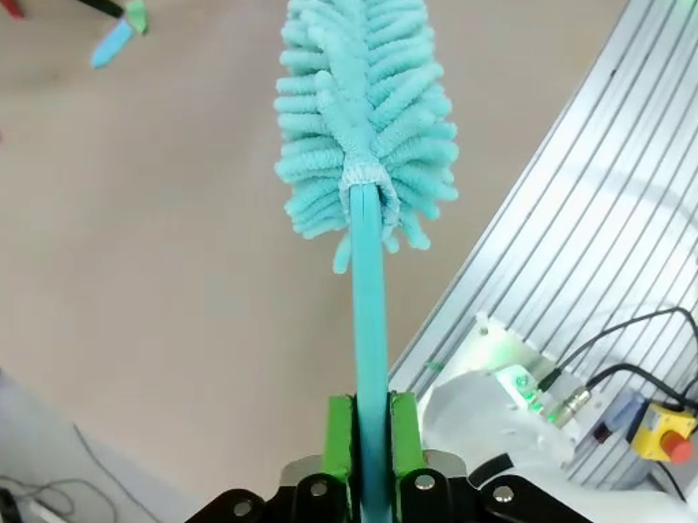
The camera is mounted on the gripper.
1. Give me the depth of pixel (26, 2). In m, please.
~0.385 meters.
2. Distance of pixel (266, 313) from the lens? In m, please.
~0.444 meters.
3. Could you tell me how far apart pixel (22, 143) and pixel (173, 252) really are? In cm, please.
~20.3 centimeters.
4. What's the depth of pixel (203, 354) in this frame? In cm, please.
~45.2 centimeters.
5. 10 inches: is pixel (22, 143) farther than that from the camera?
Yes.
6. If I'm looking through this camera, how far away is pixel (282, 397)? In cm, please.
~45.9 centimeters.
